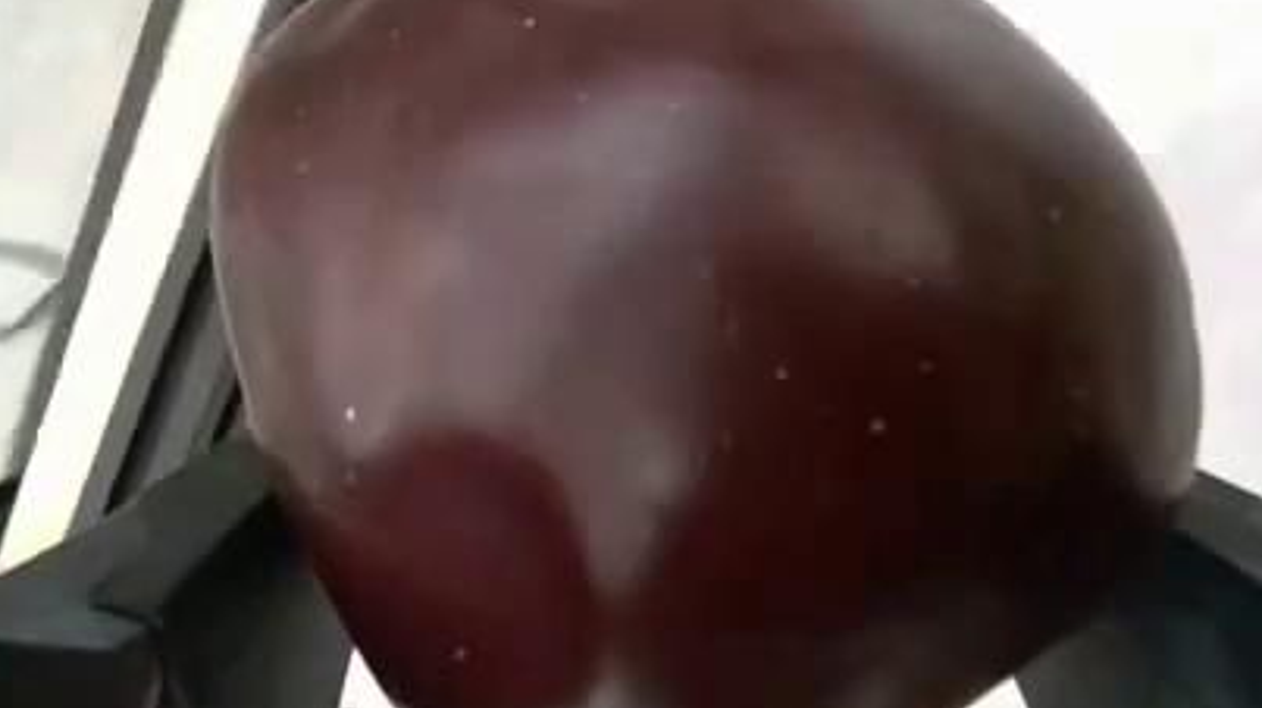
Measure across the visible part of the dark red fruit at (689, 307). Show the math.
Actual span ≈ 6.1 cm
Opposite edges: (331, 586), (1028, 45)
Span in the image = sqrt((1028 - 331)^2 + (586 - 45)^2) = 882 px
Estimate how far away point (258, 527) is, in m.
0.08
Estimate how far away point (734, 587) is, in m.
0.06
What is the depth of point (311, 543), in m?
0.07
